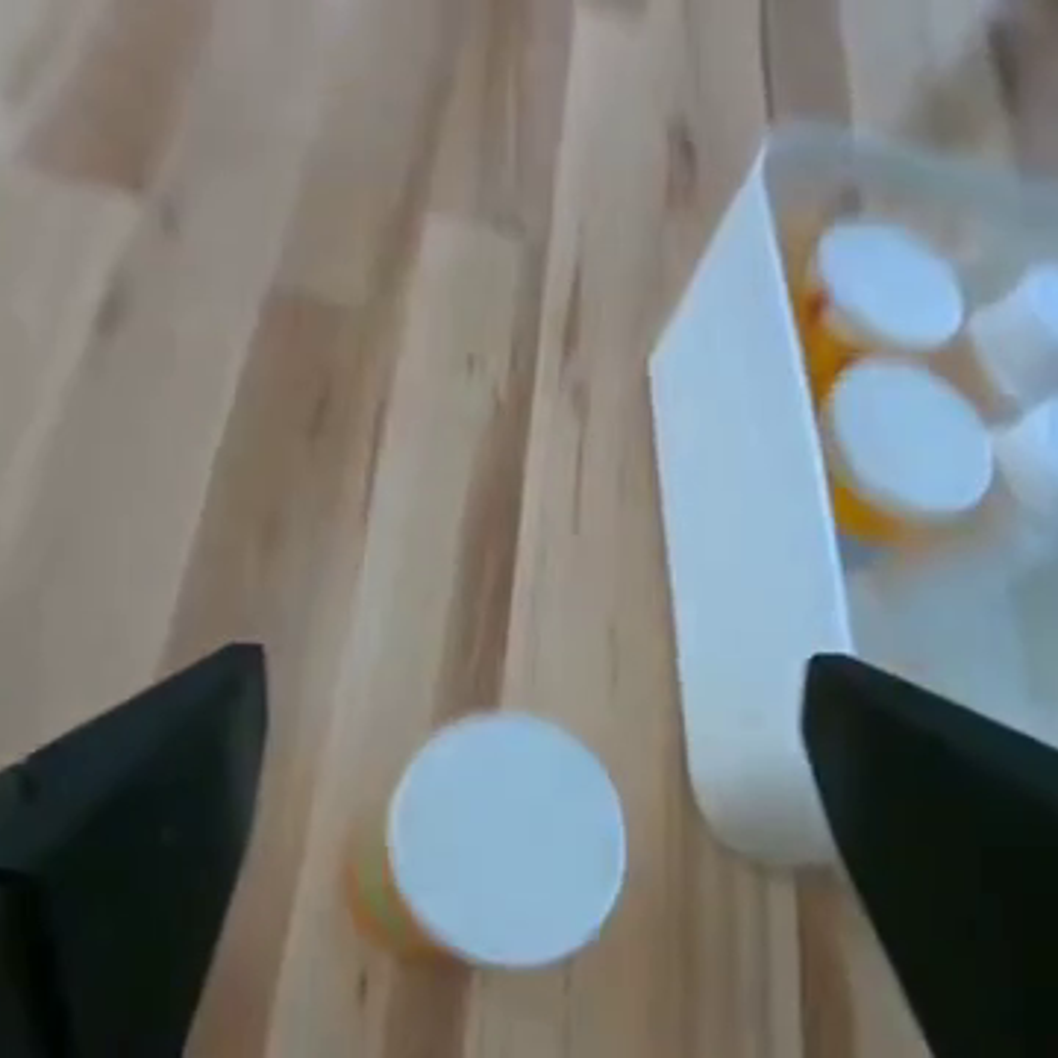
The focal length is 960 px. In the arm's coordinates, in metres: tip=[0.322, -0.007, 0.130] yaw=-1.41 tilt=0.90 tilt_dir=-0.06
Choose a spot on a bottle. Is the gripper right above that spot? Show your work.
Bottle: at (504, 839)
Spot straight below the gripper: (411, 845)
Error right in the image ≈ 0.018 m
Error up in the image ≈ 0.002 m
Image right, in the arm's axes = (cos(yaw), sin(yaw)) = (cos(-1.41), sin(-1.41)) = (0.160, -0.987)
Image up, in the arm's axes = (-sin(yaw), cos(yaw)) = (0.987, 0.160)
Move = error right · image right + error up · image up = 0.018 · (0.160, -0.987) + 0.002 · (0.987, 0.160) = (0.005, -0.017) m
Goal = tip + move = (0.322, -0.007) + (0.005, -0.017) = (0.327, -0.024) m
Length of the move = √(0.005² + (-0.017)²) = 0.018 m
Lined up (within 0.02 m)? 0.018 < 0.02, so yes
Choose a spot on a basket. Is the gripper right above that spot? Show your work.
Basket: at (739, 589)
Spot straight below the gripper: (411, 845)
Error right in the image ≈ 0.089 m
Error up in the image ≈ 0.074 m
Image right, in the arm's axes = (cos(yaw), sin(yaw)) = (cos(-1.41), sin(-1.41)) = (0.160, -0.987)
Image up, in the arm's axes = (-sin(yaw), cos(yaw)) = (0.987, 0.160)
Move = error right · image right + error up · image up = 0.089 · (0.160, -0.987) + 0.074 · (0.987, 0.160) = (0.087, -0.076) m
Goal = tip + move = (0.322, -0.007) + (0.087, -0.076) = (0.409, -0.083) m
Length of the move = √(0.087² + (-0.076)²) = 0.116 m
Lined up (within 0.02 m)? 0.116 ≥ 0.02, so no
